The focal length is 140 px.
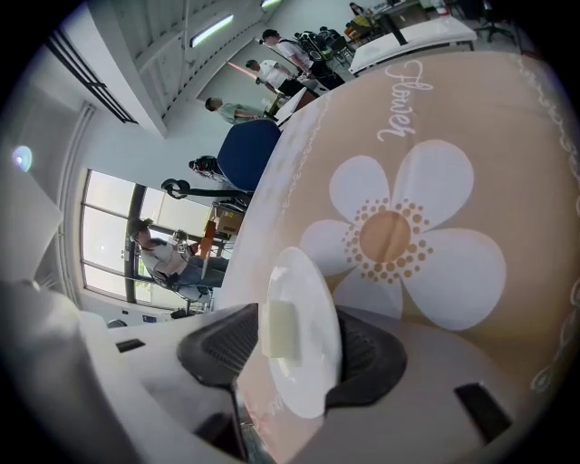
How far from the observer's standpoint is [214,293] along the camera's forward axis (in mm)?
3581

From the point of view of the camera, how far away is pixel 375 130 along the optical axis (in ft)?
0.35

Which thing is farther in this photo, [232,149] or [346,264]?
[232,149]

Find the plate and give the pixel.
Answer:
(312,298)

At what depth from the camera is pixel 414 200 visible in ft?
0.25

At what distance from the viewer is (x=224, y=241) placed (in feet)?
11.03

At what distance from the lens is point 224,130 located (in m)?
2.58

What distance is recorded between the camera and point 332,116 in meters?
0.17

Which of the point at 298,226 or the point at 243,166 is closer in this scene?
the point at 298,226

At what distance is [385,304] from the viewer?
7.8cm

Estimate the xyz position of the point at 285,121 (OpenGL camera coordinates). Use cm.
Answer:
(-4.9, 110.2, -107.2)

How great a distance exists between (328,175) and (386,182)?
0.07 metres

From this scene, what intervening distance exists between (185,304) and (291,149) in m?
4.88

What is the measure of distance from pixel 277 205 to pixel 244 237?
0.14 metres

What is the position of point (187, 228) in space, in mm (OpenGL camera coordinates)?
(-2625, 240, -3020)

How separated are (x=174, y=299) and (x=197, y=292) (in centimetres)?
326.6

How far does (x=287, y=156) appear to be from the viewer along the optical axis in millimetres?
252

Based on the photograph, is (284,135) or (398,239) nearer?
(398,239)
